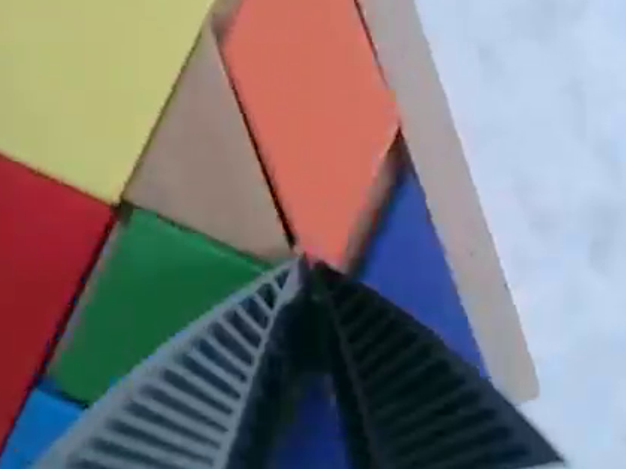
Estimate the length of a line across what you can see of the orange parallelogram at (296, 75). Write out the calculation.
Physical size ≈ 2.5 cm
Edges: (237, 97), (370, 48)
Size in pixels = √((370 − 237)² + (97 − 48)²) = 142 px
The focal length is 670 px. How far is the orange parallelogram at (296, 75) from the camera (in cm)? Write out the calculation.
Distance from the camera = focal length × physical size / size in pixels = 670 × 2.5 / 142 = 11.8 cm
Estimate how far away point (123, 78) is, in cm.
11.7
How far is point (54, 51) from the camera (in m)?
0.116
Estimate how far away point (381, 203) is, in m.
0.125
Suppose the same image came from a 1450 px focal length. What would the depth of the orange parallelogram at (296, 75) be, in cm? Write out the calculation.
Distance from the camera = focal length × physical size / size in pixels = 1450 × 2.5 / 142 = 25.5 cm
